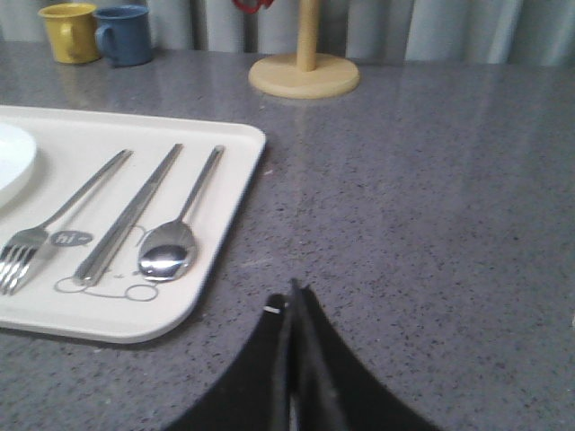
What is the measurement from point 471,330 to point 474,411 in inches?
2.03

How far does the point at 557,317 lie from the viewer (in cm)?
26.7

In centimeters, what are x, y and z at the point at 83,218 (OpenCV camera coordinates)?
(-15.5, 1.1, 34.3)

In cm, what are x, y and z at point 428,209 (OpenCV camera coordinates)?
(11.5, 0.4, 35.7)

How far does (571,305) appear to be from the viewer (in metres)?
0.274

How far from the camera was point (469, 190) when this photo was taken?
1.244 feet

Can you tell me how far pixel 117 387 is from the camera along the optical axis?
228mm

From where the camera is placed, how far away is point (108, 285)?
28.5cm

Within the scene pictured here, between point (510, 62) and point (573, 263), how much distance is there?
457 mm

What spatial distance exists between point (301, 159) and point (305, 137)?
4.6cm

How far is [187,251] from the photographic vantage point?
0.981ft

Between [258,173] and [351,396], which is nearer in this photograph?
[351,396]

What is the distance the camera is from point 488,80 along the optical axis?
0.603 metres

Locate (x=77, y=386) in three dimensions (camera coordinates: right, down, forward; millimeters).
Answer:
(-106, 93, 229)

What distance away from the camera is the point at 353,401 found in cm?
6.7

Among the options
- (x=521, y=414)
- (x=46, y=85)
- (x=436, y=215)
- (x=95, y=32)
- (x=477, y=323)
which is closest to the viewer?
(x=521, y=414)

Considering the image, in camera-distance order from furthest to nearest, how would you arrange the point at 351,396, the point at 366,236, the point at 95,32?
1. the point at 95,32
2. the point at 366,236
3. the point at 351,396

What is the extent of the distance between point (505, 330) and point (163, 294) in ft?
0.675

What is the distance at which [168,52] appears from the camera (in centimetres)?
69.8

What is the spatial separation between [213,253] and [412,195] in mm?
179

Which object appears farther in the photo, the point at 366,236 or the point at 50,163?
the point at 50,163

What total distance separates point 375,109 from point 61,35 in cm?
44.5
